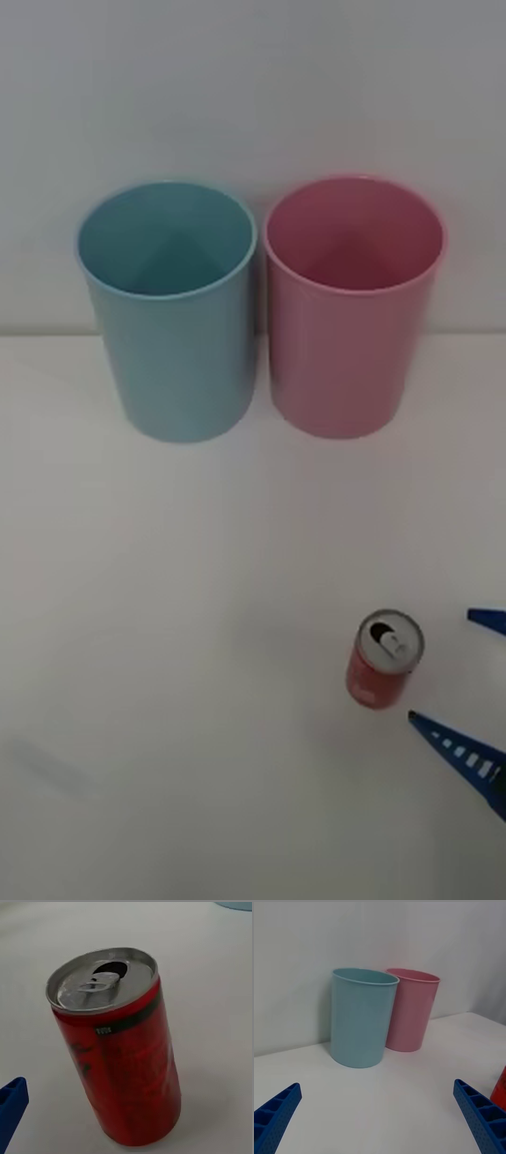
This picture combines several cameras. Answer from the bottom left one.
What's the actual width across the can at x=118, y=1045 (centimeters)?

4.8 cm

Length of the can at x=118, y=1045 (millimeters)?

113 mm

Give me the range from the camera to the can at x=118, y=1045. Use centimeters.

14.7 cm

